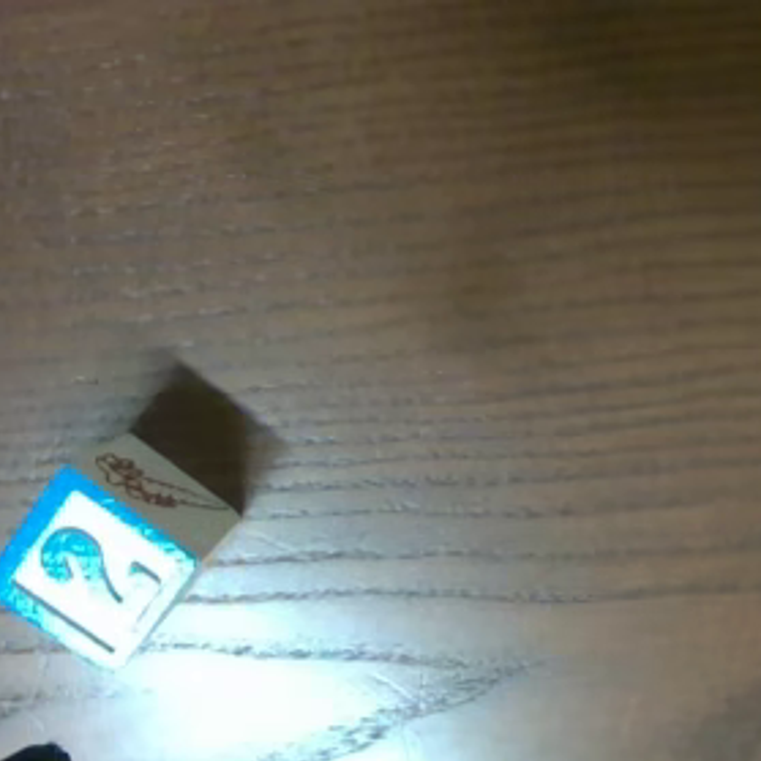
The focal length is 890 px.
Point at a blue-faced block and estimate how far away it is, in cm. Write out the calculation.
Position in the image: (91, 574)
Edges: (21, 524), (159, 618)
Span in pixels = √((159 − 21)² + (618 − 524)²) = 167 px
Physical span ≈ 2.9 cm
Depth = focal length × physical span ÷ span in pixels = 890 × 2.9 ÷ 167 = 15.5 cm
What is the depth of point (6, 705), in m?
0.196
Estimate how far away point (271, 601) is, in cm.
19.1
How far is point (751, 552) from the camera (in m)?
0.191
